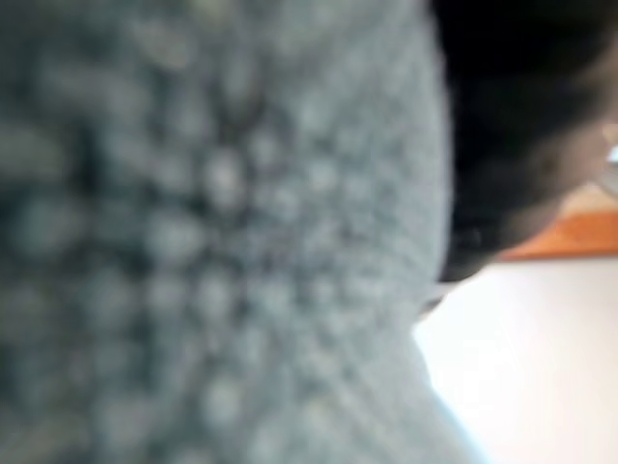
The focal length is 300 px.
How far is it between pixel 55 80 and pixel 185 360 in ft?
0.141

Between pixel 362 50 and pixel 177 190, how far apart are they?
33mm

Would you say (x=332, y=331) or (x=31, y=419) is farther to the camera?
(x=332, y=331)

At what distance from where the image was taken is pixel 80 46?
0.040 meters

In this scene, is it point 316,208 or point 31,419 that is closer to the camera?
point 31,419

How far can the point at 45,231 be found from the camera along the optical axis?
40 mm

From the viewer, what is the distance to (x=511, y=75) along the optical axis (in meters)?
0.049

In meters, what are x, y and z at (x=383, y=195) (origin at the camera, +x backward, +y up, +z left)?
(-0.049, 0.009, -0.011)

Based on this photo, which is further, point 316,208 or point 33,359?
point 316,208

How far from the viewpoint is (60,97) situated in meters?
0.040

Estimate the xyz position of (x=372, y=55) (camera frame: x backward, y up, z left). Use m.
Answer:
(-0.039, 0.025, -0.007)

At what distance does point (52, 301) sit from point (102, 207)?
1.4 centimetres

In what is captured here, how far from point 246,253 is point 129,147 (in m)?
0.024

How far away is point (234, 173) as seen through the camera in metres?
0.051

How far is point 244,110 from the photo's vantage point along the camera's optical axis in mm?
51

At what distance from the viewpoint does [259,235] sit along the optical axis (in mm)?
55

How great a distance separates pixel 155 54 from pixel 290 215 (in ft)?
0.104

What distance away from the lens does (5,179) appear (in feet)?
0.124

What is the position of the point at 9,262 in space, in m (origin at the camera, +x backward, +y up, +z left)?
(-0.038, -0.002, 0.039)

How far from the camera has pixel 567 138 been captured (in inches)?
2.06

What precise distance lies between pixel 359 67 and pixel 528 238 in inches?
2.54
